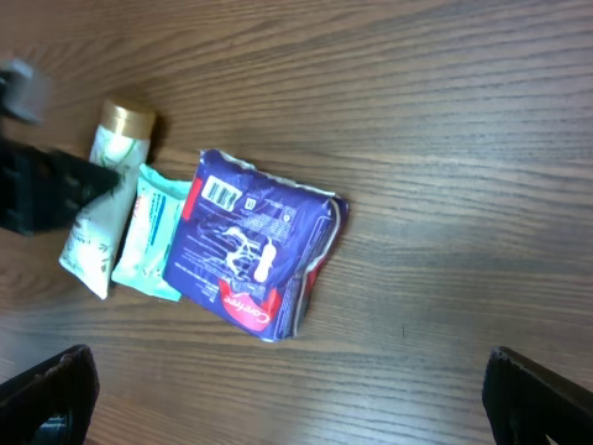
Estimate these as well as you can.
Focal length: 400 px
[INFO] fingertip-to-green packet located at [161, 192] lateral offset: left by 5.0 inches
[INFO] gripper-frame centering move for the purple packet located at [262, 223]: left by 0.9 inches, down by 2.5 inches
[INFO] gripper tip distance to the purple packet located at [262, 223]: 8.9 inches
